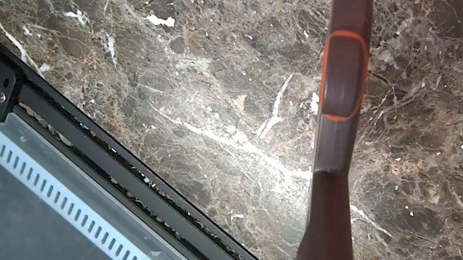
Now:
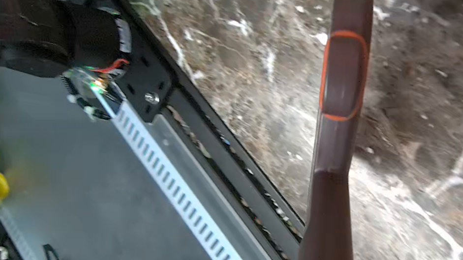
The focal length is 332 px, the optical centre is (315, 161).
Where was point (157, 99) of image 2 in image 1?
[4, 97]
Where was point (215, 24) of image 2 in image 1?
[52, 17]
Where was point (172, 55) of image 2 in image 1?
[13, 52]
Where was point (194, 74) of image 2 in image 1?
[40, 67]
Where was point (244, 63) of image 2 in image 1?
[87, 50]
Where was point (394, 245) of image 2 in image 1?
[243, 184]
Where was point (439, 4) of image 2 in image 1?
out of view
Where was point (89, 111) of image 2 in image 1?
out of view
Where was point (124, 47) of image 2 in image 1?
out of view
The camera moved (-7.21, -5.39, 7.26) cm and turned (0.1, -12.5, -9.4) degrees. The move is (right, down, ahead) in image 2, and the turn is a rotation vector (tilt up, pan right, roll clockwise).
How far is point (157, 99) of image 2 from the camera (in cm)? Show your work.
Same point in image 1: (4, 97)
Lens distortion: small
Corrected for the turn = (4, 97) rotated by (-0.1, 12.5, 9.4) degrees = (130, 70)
Disparity in y = 70 - 99 = -29 px
Pixels from centre = 70 - 161 = -91 px
Depth = (focal length * move down - pixels from centre * move ahead) / disparity = (332 * (-5.39) - (-91) * 7.26) / (-29) = (-1789.48 - (-660.66)) / (-29) = -1128.82 / (-29) = 38.9 cm
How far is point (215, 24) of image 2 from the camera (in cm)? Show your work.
Same point in image 1: (52, 17)
Lens distortion: small, but non-square pixels can throw off triangulation
Depth ≈ 34.4 cm
